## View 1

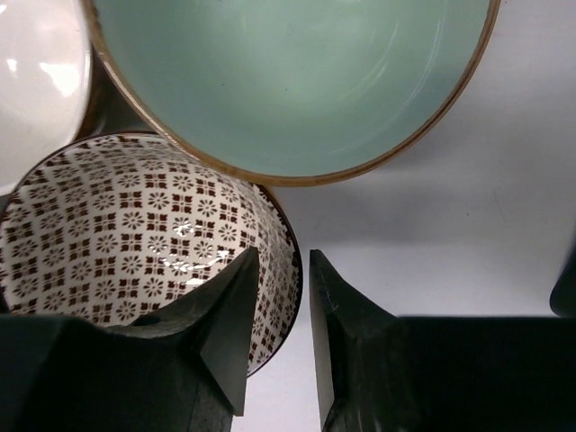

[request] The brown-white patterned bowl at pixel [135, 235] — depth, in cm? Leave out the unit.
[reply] 17.1
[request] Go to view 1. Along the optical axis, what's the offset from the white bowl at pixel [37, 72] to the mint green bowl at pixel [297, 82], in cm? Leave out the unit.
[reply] -2.4
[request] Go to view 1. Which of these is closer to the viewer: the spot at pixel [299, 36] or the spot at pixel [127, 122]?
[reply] spot at pixel [299, 36]
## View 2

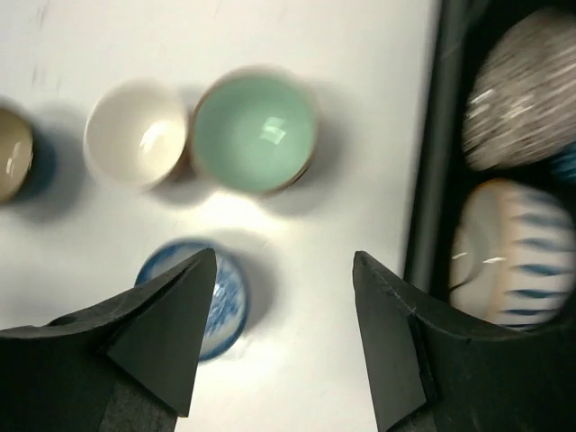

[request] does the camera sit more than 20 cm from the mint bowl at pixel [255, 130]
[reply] yes
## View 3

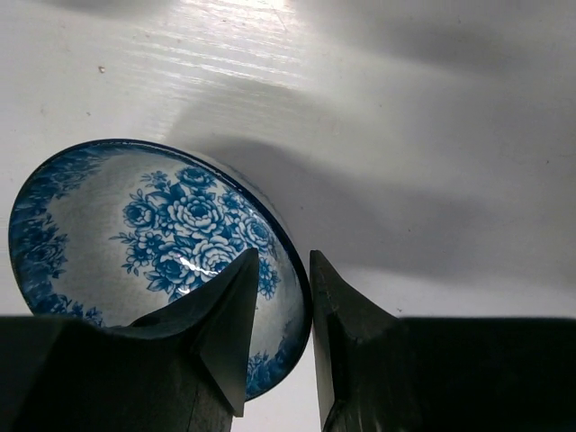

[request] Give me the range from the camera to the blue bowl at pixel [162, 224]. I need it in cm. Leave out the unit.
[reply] 17.0
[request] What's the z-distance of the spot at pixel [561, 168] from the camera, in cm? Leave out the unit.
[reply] 14.3
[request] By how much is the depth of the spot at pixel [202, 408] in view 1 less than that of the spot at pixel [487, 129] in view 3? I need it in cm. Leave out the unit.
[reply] 7.1
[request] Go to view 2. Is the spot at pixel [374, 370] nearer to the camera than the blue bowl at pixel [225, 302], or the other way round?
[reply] spot at pixel [374, 370]
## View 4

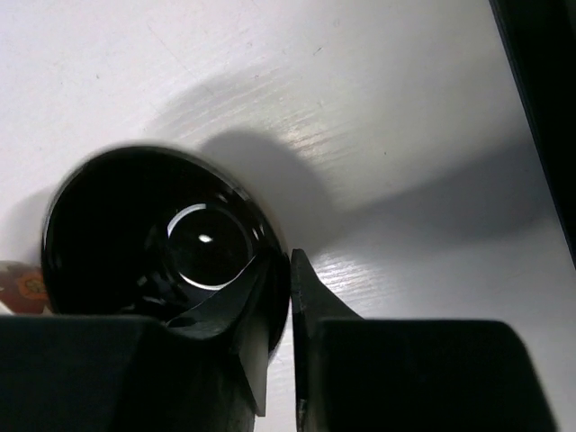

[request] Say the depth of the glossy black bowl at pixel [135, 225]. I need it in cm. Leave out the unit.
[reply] 17.8
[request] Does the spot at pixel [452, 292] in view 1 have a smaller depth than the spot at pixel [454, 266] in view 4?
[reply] no
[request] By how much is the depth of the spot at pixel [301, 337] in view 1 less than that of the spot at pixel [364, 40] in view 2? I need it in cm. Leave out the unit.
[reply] 17.3
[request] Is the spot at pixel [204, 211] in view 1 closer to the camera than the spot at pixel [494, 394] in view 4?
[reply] no
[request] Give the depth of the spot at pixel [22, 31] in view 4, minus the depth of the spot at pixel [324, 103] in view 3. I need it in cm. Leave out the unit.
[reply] 4.9
